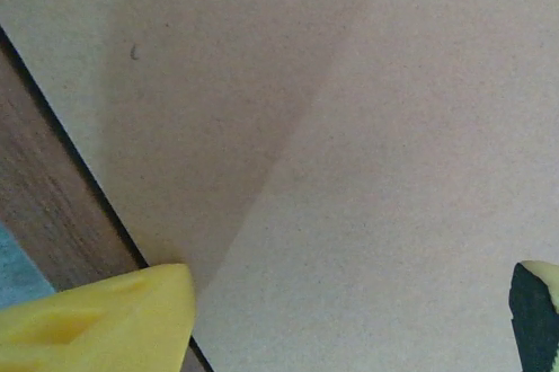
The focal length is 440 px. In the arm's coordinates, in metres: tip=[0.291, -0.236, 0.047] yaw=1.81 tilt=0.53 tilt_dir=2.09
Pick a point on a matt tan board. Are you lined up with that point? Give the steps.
Matt tan board: at (355, 81)
Spot straight below the gripper: (311, 239)
Error right in the image ~ 0.013 m
Error up in the image ~ 0.039 m
Image right, in the arm's axes = (cos(yaw), sin(yaw)) = (cos(1.81), sin(1.81)) = (-0.237, 0.972)
Image up, in the arm's axes = (-sin(yaw), cos(yaw)) = (-0.972, -0.237)
Move = error right * image right + error up * image up = 0.013 * (-0.237, 0.972) + 0.039 * (-0.972, -0.237) = (-0.041, 0.003) m
Goal = tip + move = (0.291, -0.236) + (-0.041, 0.003) = (0.250, -0.233) m
Length of the move = sqrt((-0.041)**2 + 0.003**2) = 0.041 m
Lined up (within 0.02 m)? 0.041 >= 0.02, so no
